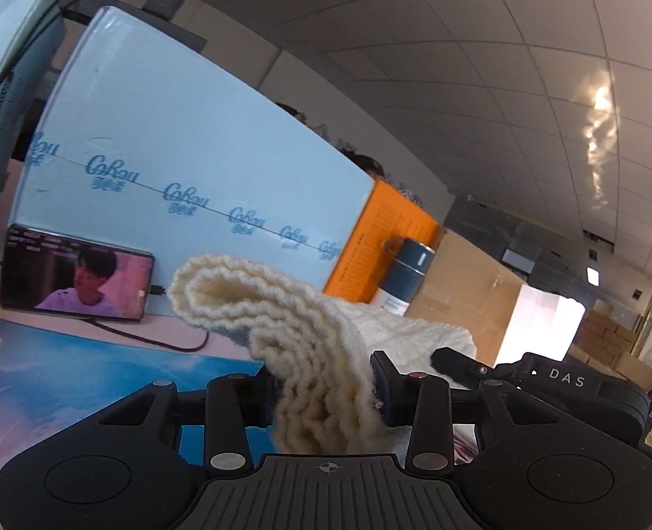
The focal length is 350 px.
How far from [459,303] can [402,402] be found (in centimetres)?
67.4

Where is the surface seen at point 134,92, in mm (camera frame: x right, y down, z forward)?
(-171, -156, 246)

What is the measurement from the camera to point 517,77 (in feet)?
6.943

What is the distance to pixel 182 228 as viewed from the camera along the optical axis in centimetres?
34.4

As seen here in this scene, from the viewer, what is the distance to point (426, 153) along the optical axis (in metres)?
4.950

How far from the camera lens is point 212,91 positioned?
301 mm

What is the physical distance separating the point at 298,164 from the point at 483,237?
5.913 m

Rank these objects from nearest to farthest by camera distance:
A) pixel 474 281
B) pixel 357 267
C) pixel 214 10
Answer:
1. pixel 357 267
2. pixel 474 281
3. pixel 214 10

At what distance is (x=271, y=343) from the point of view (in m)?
0.126

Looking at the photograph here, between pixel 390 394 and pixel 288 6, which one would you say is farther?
pixel 288 6

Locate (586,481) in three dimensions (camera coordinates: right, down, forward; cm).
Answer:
(5.0, 4.1, 4.2)

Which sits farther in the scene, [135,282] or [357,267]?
[357,267]

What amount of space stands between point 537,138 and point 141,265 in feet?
11.752

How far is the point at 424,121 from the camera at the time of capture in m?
3.960

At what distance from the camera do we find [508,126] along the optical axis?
2912mm

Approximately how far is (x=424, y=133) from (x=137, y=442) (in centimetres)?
476.6

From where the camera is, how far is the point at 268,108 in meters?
0.358

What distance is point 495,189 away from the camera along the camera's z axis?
15.465 ft

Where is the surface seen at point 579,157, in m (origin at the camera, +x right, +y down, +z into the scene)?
(2.429, -1.063, 2.538)

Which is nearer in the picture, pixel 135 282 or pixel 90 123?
pixel 90 123

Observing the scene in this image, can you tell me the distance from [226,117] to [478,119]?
3571 millimetres

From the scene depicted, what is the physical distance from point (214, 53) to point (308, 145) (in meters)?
3.805

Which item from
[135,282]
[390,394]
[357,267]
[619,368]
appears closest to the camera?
[390,394]
